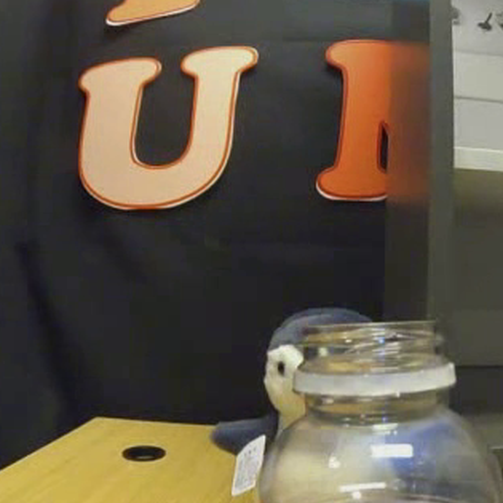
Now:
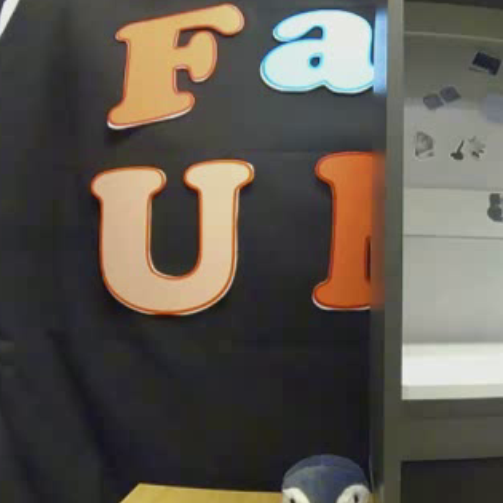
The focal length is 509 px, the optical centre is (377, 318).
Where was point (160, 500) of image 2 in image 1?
[116, 432]
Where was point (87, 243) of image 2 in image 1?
[66, 141]
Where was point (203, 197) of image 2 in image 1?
[200, 82]
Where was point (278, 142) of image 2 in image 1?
[286, 34]
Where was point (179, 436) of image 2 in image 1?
[147, 361]
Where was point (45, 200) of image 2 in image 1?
[27, 108]
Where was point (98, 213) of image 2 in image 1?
[82, 106]
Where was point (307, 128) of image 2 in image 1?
[318, 22]
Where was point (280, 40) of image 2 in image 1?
out of view
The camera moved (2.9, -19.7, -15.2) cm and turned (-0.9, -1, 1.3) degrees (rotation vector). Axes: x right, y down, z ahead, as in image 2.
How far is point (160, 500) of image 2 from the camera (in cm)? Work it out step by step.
In image 1: (116, 432)
Lens distortion: too large to triangulate
Depth by eye ≈ 86.8 cm
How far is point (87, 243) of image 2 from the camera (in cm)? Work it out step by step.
In image 1: (66, 141)
Lens distortion: too large to triangulate
Depth by eye ≈ 92.9 cm
